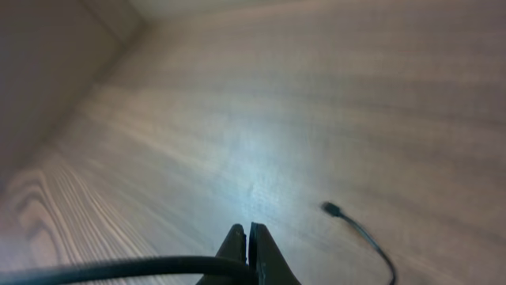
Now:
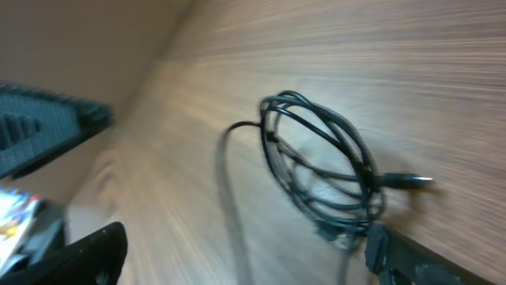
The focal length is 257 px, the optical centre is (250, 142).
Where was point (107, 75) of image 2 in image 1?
[37, 93]
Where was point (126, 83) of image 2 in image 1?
[58, 102]
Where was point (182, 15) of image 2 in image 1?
[124, 44]
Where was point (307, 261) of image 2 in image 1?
hidden
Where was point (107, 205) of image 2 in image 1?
[30, 226]
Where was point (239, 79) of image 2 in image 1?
[180, 110]
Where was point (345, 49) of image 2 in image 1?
[260, 97]
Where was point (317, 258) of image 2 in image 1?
hidden
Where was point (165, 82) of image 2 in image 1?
[105, 105]
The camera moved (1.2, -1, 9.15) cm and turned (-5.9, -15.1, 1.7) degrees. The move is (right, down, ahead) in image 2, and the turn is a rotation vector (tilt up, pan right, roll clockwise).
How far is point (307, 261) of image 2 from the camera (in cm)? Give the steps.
Same point in image 1: hidden, so can't triangulate
Depth ≈ 20.8 cm
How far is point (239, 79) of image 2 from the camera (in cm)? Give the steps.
Same point in image 1: (180, 110)
Lens distortion: small
Corrected for the turn = (180, 110) rotated by (5.9, 15.1, -1.7) degrees = (248, 85)
Parallax in x = 248 - 239 = 9 px, too small to triangulate
Depth ≈ 39.6 cm
